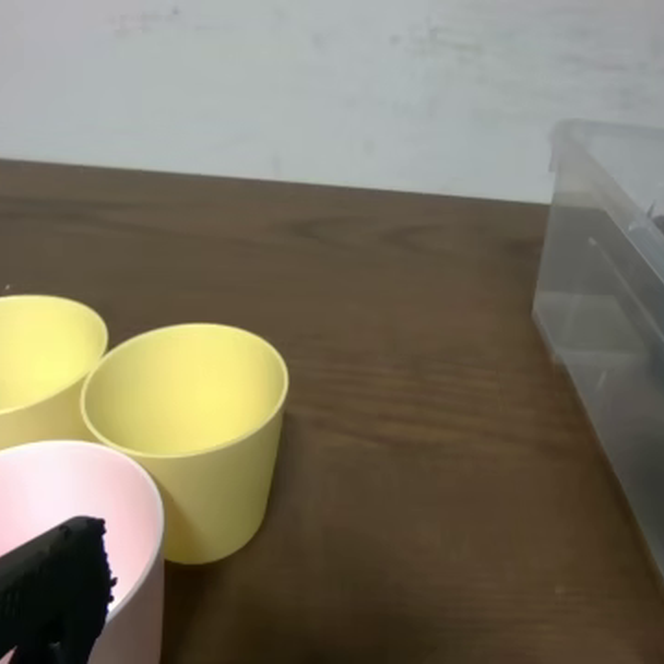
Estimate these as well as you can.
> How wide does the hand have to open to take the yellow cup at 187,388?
0.064 meters
